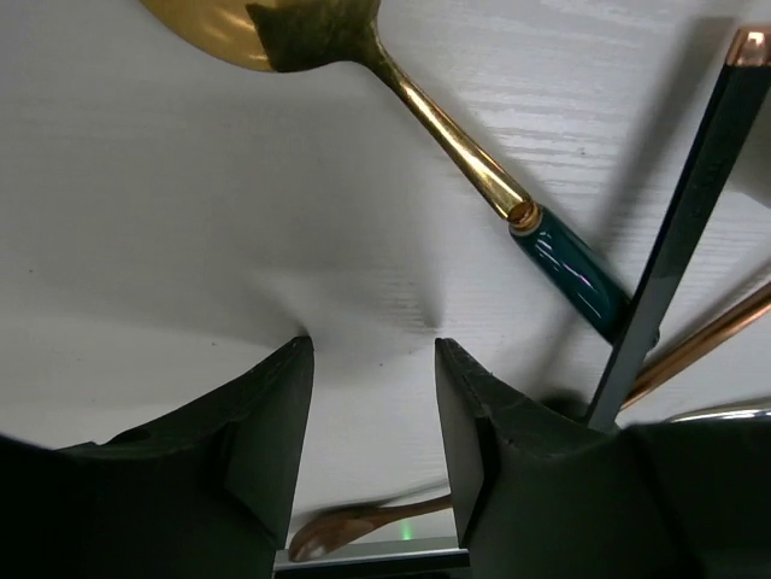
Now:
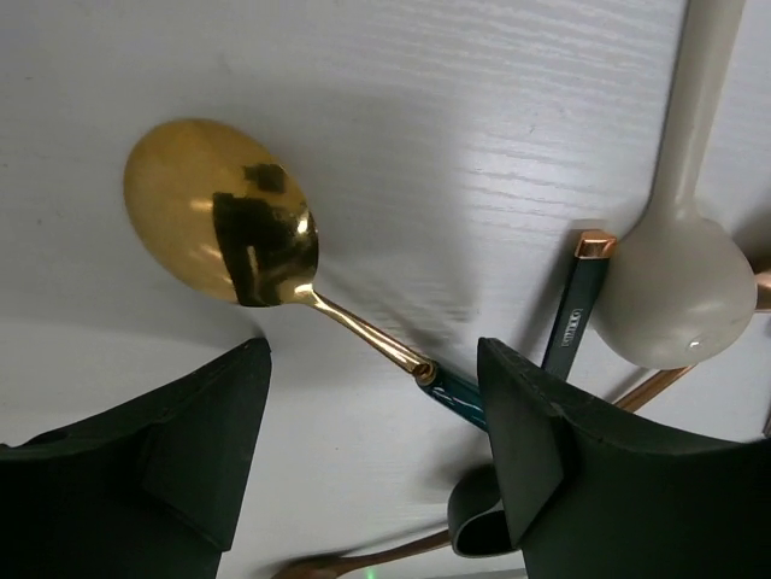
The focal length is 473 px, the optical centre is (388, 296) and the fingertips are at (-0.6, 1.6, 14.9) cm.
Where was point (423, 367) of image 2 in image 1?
[524, 207]
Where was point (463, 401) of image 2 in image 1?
[573, 269]
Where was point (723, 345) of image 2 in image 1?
out of view
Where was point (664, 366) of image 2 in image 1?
out of view
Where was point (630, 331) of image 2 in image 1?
out of view
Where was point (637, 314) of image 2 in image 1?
out of view
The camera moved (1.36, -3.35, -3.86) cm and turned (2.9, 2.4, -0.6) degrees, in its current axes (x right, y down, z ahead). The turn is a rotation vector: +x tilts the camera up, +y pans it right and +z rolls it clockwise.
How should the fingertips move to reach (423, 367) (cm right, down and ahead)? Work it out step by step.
In image 1: (524, 207)
Lens distortion: small
Corrected for the turn = (524, 207) rotated by (-2.9, -2.4, 0.6) degrees = (503, 234)
Disparity in y = 234 - 367 = -133 px
Pixels from centre = 234 - 296 = -62 px
Depth = (focal length · move down - pixels from centre · move ahead) / disparity = (473 · (-3.35) - (-62) · (-3.86)) / (-133) = (-1584.55 - 239.32) / (-133) = -1823.87 / (-133) = 13.7 cm
Right of the camera = (x - centre x) · depth / focal length = (423 - 388) · 13.7 / 473 = 1.0 cm
Down from the camera = (y - centre y) · depth / focal length = (367 - 296) · 13.7 / 473 = 2.1 cm
From the fingertips = (right, down, depth) - fingertips = (1.0, 2.1, 13.7) - (-0.6, 1.6, 14.9) = (1.6, 0.5, -1.2) cm
Would the fingertips close on that exact spot? yes
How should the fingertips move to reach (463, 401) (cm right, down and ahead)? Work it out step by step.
In image 1: (573, 269)
Lens distortion: small
Corrected for the turn = (573, 269) rotated by (-2.9, -2.4, 0.6) degrees = (550, 295)
Disparity in y = 295 - 401 = -106 px
Pixels from centre = 295 - 296 = -1 px
Depth = (focal length · move down - pixels from centre · move ahead) / disparity = (473 · (-3.35) - (-1) · (-3.86)) / (-106) = (-1584.55 - 3.86) / (-106) = -1588.41 / (-106) = 15.0 cm
Right of the camera = (x - centre x) · depth / focal length = (463 - 388) · 15.0 / 473 = 2.4 cm
Down from the camera = (y - centre y) · depth / focal length = (401 - 296) · 15.0 / 473 = 3.3 cm
From the fingertips = (right, down, depth) - fingertips = (2.4, 3.3, 15.0) - (-0.6, 1.6, 14.9) = (3.0, 1.7, 0.1) cm
Would the fingertips close on that exact spot? maybe
